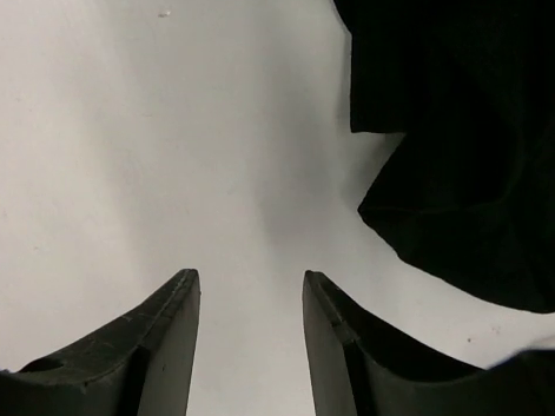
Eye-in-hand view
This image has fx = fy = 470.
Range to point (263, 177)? approximately 20.8 cm
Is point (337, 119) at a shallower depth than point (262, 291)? yes
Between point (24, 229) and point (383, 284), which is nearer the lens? point (24, 229)
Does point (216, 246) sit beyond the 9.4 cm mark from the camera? yes
